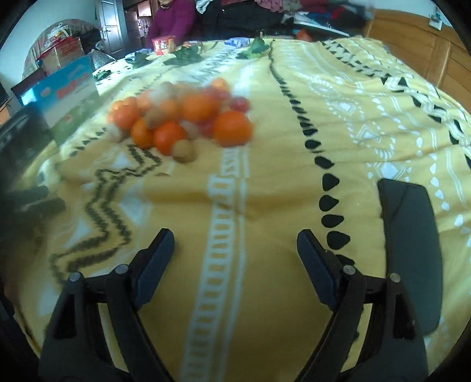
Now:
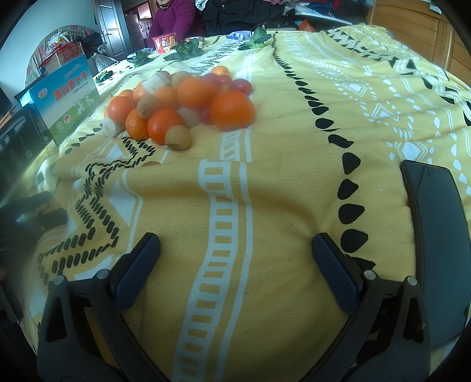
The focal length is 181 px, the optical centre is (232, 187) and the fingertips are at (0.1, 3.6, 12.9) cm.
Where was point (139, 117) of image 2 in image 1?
[145, 128]
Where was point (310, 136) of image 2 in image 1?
[299, 157]
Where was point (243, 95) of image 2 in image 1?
[243, 114]
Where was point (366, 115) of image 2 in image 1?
[352, 136]
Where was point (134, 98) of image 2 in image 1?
[139, 107]
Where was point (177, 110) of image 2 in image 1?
[181, 122]
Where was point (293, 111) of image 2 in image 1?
[286, 131]
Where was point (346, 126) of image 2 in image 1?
[331, 148]
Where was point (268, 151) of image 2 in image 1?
[264, 168]
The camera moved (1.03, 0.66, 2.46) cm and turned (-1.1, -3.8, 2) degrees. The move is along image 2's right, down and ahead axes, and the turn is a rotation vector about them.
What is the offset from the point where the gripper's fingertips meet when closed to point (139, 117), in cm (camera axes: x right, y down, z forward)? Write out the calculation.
In image 1: (145, 128)
Lens distortion: too large to triangulate
Depth ≈ 17.9 cm
Right of the camera ≈ -10.8 cm
Down from the camera ≈ -8.1 cm
Offset = (right, down, depth) - fingertips = (-10.8, -8.1, 17.9) - (0.1, 3.6, 12.9) = (-10.9, -11.7, 5.0) cm
Between the fingers? no
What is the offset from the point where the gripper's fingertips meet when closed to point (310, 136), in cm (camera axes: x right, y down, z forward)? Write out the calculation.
In image 1: (299, 157)
Lens distortion: too large to triangulate
Depth ≈ 13.5 cm
Right of the camera ≈ 6.4 cm
Down from the camera ≈ -4.2 cm
Offset = (right, down, depth) - fingertips = (6.4, -4.2, 13.5) - (0.1, 3.6, 12.9) = (6.3, -7.8, 0.6) cm
Between the fingers? no
